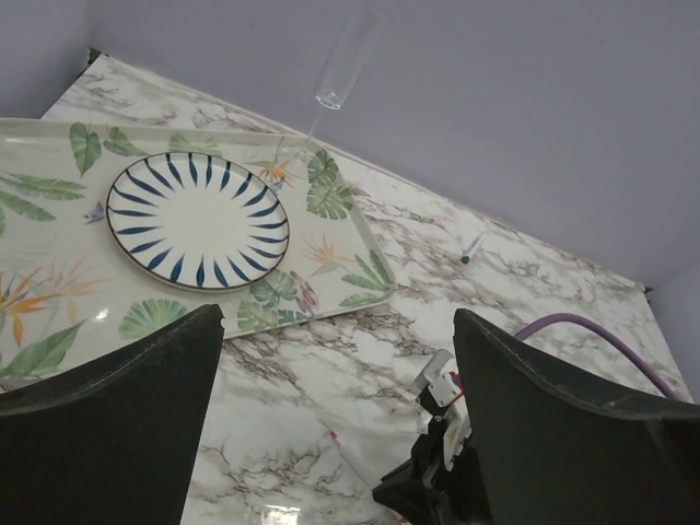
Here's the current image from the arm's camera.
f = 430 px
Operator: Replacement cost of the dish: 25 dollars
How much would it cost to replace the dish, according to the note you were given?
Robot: 25 dollars
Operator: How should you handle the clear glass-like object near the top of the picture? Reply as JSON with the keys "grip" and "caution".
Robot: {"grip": "gentle", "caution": "it is transparent and may be fragile, so close slowly and avoid knocking it"}
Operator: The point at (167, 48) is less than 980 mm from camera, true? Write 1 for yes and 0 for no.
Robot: 1
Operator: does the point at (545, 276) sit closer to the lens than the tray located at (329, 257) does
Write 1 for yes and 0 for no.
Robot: 0
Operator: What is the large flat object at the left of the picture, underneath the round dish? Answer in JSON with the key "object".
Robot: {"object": "serving tray"}
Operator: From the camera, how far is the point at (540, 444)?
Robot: ~79 mm
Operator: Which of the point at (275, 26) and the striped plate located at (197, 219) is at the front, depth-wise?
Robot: The striped plate located at (197, 219)
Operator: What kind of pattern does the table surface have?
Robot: Grey and white marble veining
